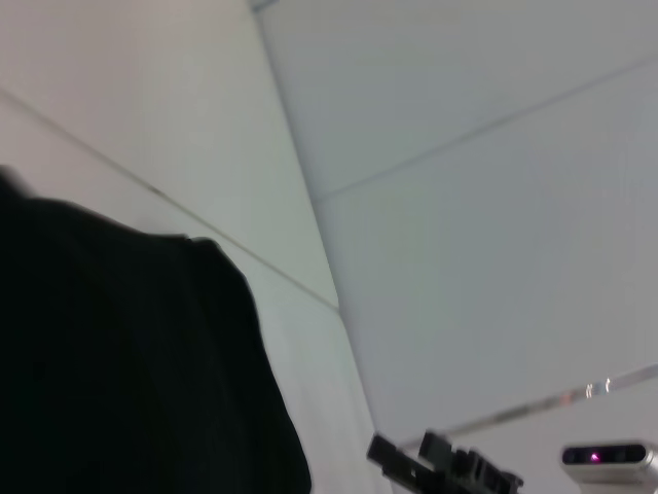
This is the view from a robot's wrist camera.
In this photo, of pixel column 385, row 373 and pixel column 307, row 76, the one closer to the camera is pixel column 385, row 373.
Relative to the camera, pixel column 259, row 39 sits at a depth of 1066 millimetres.
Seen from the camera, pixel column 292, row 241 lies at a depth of 800 millimetres.
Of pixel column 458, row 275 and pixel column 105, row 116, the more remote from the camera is pixel column 458, row 275.
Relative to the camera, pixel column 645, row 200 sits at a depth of 816 millimetres.
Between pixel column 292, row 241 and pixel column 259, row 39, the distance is 442 millimetres.
